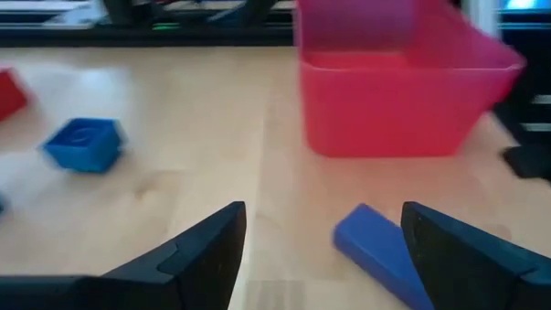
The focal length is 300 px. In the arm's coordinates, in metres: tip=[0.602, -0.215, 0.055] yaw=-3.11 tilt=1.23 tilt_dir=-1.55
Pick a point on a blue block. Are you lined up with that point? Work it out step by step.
Blue block: at (84, 146)
Where the gripper would land if lowered straight down: (313, 286)
Error right in the image ≈ -0.145 m
Error up in the image ≈ 0.081 m
Image right, in the arm's axes = (cos(yaw), sin(yaw)) = (cos(-3.11), sin(-3.11)) = (-1.000, -0.032)
Image up, in the arm's axes = (-sin(yaw), cos(yaw)) = (0.032, -1.000)
Move = error right × image right + error up × image up = -0.145 × (-1.000, -0.032) + 0.081 × (0.032, -1.000) = (0.148, -0.076) m
Target = tip + move = (0.602, -0.215) + (0.148, -0.076) = (0.750, -0.291) m
Length of the move = √(0.148² + (-0.076)²) = 0.166 m
Lined up (within 0.02 m)? 0.166 ≥ 0.02, so no
